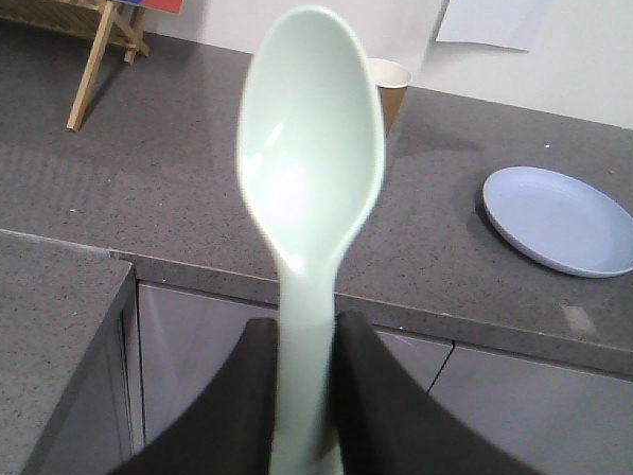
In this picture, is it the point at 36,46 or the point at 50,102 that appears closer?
the point at 50,102

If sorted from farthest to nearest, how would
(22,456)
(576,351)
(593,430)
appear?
(593,430) > (576,351) > (22,456)

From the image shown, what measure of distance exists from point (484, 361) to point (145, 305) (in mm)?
432

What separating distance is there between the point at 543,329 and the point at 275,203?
0.561m

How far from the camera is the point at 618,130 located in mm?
1063

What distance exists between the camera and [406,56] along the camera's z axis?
1.014 metres

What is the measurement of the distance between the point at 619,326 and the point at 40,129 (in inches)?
31.51

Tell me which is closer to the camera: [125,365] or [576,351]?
[576,351]

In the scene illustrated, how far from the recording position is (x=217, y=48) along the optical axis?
1.025 metres

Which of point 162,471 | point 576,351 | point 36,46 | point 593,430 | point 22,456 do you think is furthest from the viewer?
point 36,46

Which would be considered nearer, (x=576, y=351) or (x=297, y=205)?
(x=297, y=205)

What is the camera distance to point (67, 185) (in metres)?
0.653

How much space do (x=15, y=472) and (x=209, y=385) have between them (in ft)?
1.369

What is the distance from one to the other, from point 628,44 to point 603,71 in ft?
0.197

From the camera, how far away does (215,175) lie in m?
0.721

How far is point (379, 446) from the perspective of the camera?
0.072 m

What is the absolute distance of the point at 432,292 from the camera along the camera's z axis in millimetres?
631

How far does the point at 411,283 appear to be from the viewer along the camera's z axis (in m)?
0.635

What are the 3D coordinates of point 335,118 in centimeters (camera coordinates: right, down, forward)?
(0.5, -3.4, 14.7)

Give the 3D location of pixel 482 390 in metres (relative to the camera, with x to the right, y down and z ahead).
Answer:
(0.220, 0.203, 0.706)

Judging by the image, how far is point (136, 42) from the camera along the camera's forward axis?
0.883m

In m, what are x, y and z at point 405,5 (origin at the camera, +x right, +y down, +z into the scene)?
(0.163, -0.424, 0.950)

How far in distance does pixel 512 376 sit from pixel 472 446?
26.32 inches
